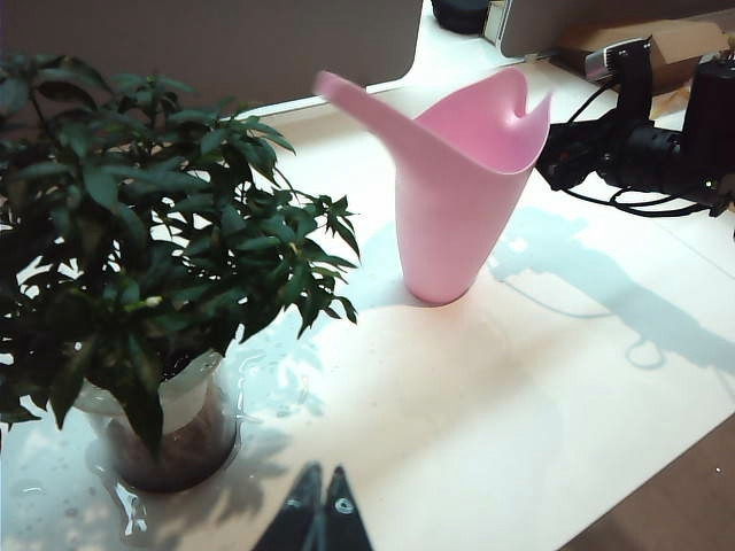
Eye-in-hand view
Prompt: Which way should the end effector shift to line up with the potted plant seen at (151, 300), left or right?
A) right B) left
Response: B)

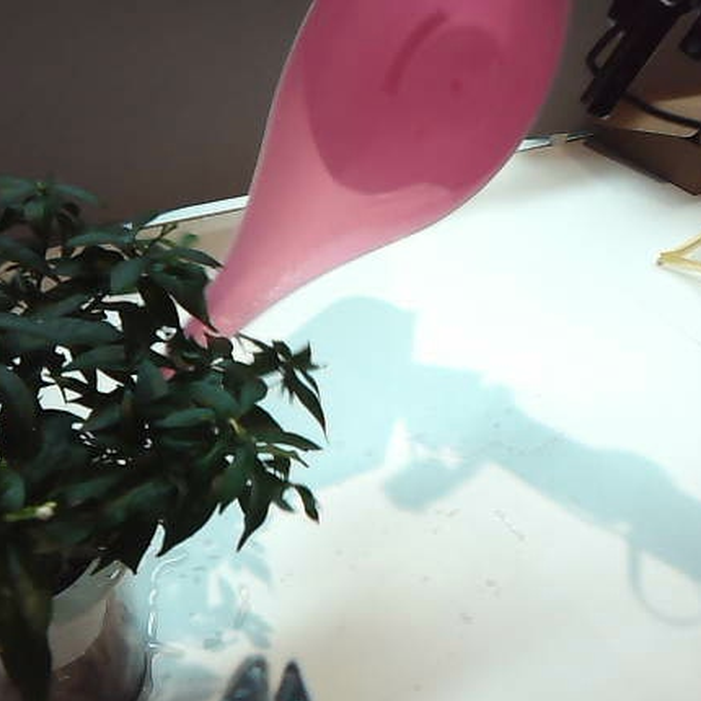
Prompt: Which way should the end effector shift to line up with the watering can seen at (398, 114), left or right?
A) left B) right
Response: B)

